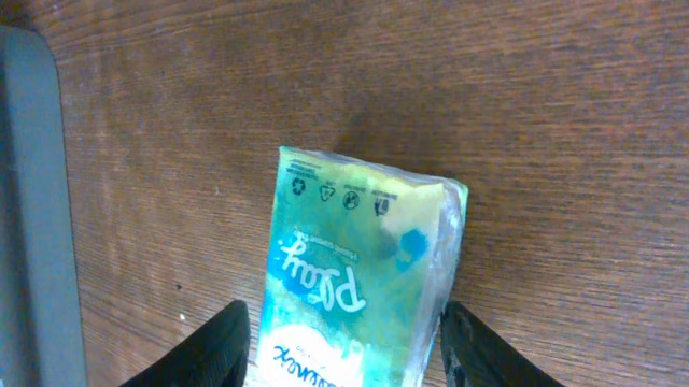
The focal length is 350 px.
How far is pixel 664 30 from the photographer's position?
8.0 centimetres

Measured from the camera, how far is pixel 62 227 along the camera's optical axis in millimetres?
233

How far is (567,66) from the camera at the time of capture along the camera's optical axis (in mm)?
89

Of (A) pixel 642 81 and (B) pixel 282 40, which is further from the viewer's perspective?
(B) pixel 282 40

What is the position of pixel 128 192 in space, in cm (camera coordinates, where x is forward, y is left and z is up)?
(20.1, 12.3, 0.0)

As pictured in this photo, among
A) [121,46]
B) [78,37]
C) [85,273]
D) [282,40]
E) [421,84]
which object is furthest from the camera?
[85,273]

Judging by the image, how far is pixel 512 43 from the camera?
0.095m

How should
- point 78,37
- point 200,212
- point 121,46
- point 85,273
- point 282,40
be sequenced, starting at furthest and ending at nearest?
point 85,273 → point 78,37 → point 121,46 → point 200,212 → point 282,40

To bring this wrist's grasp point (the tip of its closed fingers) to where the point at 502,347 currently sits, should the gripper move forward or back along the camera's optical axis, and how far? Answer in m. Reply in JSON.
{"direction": "back", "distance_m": 0.027}

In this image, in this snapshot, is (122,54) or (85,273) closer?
(122,54)

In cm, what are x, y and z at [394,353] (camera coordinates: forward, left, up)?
(7.9, -1.2, -3.7)

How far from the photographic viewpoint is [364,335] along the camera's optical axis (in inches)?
3.19

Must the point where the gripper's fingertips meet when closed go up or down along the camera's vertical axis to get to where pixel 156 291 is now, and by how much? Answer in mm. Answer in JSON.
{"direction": "down", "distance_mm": 21}

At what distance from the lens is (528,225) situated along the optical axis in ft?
0.320

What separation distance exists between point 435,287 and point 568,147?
0.052 metres

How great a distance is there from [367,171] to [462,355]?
0.047 metres

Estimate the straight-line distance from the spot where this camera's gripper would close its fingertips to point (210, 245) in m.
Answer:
0.096

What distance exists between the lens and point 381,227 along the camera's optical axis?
7.8cm

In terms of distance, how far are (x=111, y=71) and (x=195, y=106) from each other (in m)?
0.078

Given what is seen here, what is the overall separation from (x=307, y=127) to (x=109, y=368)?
8.88 inches

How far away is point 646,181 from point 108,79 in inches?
9.82

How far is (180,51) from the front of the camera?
167 millimetres

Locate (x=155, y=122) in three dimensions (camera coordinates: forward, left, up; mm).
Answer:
(182, 97, 37)

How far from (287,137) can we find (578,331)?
11.3 centimetres

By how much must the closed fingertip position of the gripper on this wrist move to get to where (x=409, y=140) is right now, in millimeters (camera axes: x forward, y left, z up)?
(18, -22, 52)

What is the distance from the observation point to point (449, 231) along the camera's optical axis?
0.266 feet

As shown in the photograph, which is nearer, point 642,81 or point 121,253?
point 642,81
